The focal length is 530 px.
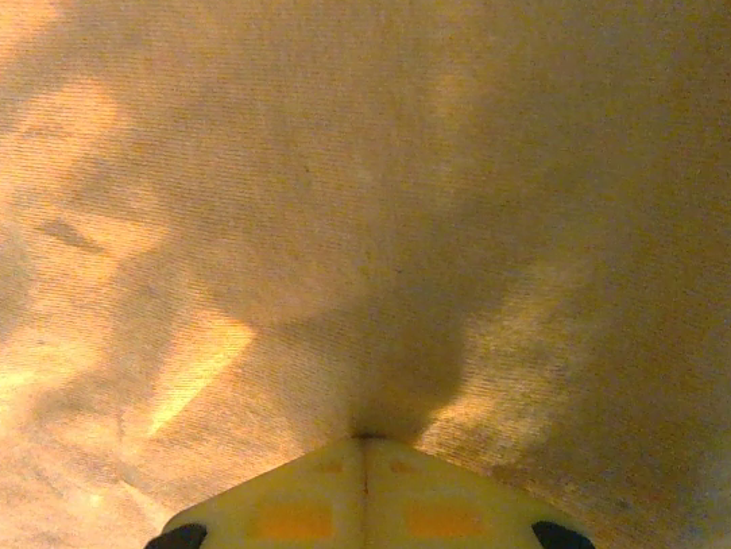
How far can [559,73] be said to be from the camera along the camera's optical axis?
0.063 metres

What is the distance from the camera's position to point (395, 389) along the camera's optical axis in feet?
0.281

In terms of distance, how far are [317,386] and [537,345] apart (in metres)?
0.037

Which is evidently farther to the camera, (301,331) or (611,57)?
(301,331)

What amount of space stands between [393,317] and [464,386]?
1.6 cm

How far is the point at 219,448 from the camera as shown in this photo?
103mm

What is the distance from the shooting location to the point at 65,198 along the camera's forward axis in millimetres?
97

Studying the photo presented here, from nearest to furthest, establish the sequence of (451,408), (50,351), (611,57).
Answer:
(611,57), (451,408), (50,351)

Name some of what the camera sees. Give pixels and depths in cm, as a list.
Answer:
- shirt (263,185): 8.3 cm

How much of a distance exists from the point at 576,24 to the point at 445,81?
1.6 cm

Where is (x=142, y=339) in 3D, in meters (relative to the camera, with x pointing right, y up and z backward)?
(-0.043, -0.013, -0.102)

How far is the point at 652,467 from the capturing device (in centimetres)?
7.6

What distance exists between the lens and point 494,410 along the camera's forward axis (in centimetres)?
8.2

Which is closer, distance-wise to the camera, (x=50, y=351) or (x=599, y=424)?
(x=599, y=424)

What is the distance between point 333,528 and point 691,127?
64mm

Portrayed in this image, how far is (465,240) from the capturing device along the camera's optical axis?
0.244ft

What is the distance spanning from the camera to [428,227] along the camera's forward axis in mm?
76

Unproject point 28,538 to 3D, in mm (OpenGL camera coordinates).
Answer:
(-87, -69, -135)
